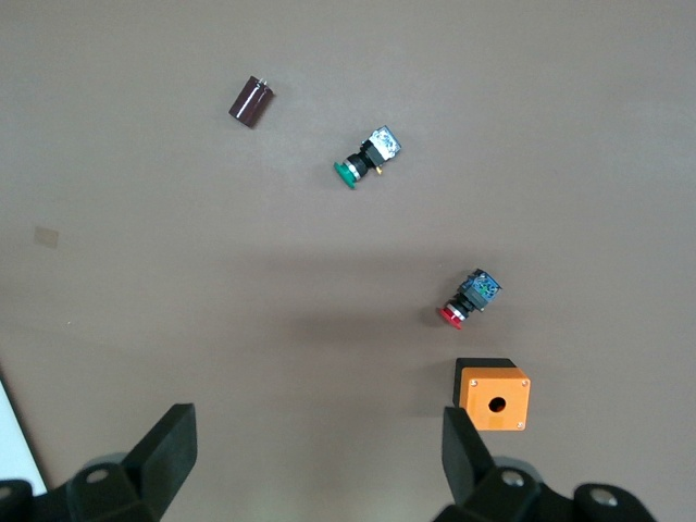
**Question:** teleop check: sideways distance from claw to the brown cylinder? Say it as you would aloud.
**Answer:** ninety-six millimetres to the left

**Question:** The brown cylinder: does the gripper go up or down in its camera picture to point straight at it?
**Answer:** up

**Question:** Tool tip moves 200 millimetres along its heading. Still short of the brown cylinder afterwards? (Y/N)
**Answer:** Y

